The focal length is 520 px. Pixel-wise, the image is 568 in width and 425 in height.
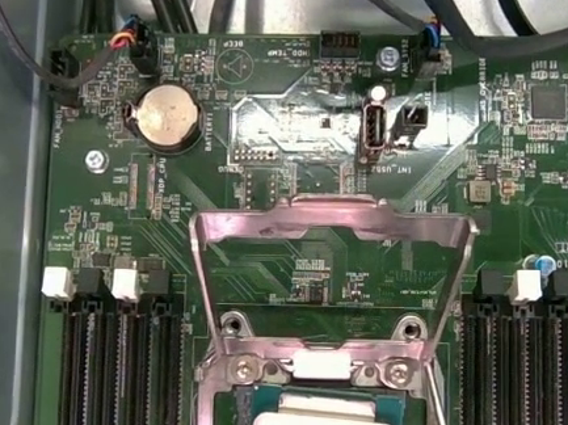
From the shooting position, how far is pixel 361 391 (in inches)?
5.97

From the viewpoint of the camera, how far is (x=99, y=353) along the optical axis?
15.8cm

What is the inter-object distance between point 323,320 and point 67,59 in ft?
0.38

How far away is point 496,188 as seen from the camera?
16.6cm

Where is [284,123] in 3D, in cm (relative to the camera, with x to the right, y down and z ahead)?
(0.0, -2.8, 17.2)

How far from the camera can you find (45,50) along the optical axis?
6.77 inches

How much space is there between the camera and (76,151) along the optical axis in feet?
0.57

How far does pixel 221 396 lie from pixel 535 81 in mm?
142

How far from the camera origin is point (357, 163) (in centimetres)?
16.9

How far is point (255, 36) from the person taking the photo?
17.7 cm

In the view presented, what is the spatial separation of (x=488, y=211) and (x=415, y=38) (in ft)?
0.20

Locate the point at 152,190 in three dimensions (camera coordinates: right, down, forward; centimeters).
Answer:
(-4.2, -0.7, 17.0)

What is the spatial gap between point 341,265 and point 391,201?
1.02 inches

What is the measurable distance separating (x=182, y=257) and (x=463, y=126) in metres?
0.10

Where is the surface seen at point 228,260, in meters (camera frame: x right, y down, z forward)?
(-0.017, 0.015, 0.165)

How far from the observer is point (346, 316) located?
0.16 metres

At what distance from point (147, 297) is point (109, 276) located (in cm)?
1.8

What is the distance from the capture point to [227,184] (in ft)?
0.56
